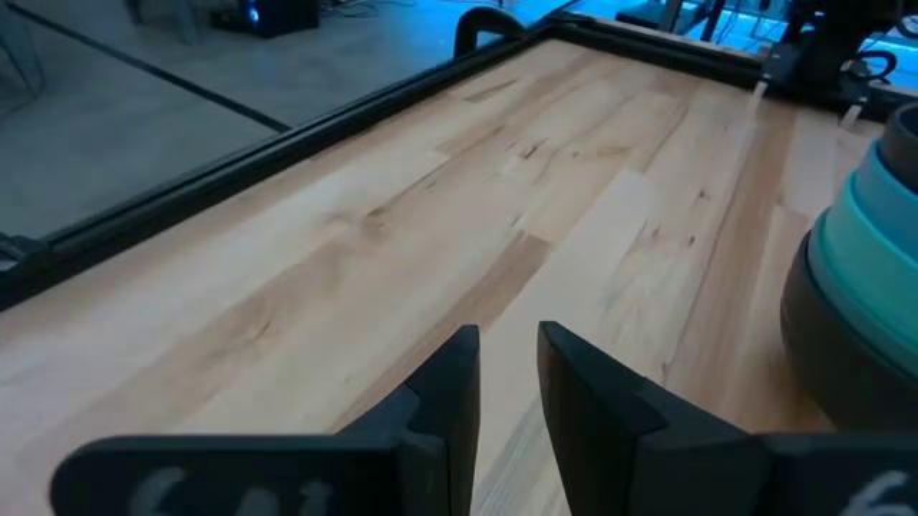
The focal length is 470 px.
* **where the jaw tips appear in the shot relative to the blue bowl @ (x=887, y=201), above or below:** below
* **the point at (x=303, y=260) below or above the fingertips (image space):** above
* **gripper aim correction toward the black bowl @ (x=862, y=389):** right 167 mm, down 67 mm
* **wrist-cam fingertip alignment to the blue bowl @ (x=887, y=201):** right 166 mm, up 14 mm
